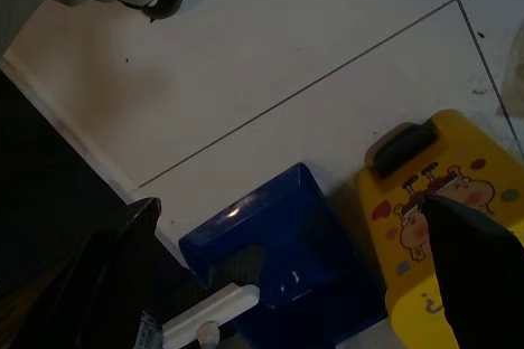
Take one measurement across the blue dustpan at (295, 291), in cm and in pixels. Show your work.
Real size ≈ 26.7 cm
Endpoints: (237, 201), (328, 342)
Size in the image = √((328 - 237)² + (342 - 201)²) = 168 px
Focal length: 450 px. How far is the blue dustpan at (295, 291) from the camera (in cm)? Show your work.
Depth = focal length · real size / size in the image = 450 · 26.7 / 168 = 71.5 cm
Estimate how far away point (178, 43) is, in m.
0.65
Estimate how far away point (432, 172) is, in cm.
58.3
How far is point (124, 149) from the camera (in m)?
0.73
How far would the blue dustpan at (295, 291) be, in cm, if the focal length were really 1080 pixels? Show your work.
Depth = focal length · real size / size in the image = 1080 · 26.7 / 168 = 171.6 cm
